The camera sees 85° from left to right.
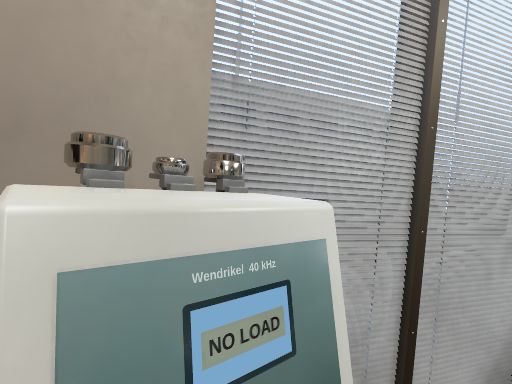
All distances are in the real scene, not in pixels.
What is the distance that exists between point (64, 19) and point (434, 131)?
123.0 centimetres

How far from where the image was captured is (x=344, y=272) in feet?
3.403

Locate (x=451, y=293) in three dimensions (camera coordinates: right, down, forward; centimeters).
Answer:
(88.3, 45.9, 125.1)

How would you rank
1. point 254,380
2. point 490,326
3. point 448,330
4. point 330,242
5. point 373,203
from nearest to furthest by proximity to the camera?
point 254,380, point 330,242, point 373,203, point 448,330, point 490,326

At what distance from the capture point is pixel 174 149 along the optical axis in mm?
577

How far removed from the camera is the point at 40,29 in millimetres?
487

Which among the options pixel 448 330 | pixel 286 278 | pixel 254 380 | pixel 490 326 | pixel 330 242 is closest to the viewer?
pixel 254 380

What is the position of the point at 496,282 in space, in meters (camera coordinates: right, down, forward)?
(1.184, 0.445, 1.362)

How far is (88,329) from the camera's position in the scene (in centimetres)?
18.5

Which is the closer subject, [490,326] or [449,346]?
[449,346]

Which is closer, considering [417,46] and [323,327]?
[323,327]

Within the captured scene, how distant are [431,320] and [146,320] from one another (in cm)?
140.7

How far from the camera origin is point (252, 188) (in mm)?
902

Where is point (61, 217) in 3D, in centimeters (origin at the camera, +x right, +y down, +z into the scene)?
(-13.1, 1.7, 18.6)

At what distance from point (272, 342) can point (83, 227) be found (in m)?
0.208

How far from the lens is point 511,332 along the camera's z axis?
4.693 feet

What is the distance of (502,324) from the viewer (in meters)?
1.401

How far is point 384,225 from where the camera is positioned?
1.093 m

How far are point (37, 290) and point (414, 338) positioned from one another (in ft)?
4.486

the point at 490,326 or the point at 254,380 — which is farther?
the point at 490,326

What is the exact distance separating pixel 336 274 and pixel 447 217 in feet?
3.718

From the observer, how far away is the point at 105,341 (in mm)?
190

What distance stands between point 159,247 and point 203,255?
0.041 meters
